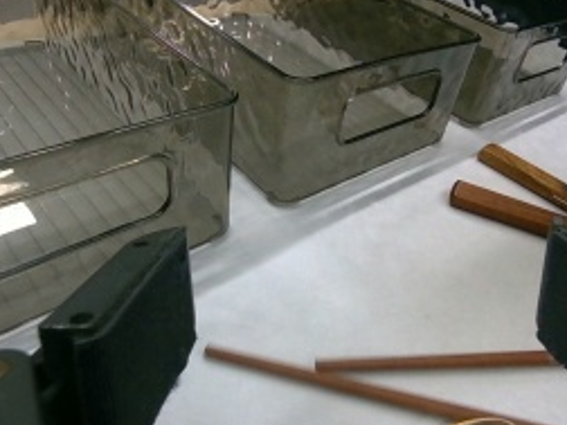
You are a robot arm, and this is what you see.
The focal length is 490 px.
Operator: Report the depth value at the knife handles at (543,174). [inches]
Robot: 12.0 in
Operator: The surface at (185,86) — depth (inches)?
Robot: 9.4 in
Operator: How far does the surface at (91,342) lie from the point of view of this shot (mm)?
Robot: 64 mm
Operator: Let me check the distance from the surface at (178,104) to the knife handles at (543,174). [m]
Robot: 0.230 m
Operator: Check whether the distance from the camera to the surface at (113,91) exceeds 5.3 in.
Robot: Yes
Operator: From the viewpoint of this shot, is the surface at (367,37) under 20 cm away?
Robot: No
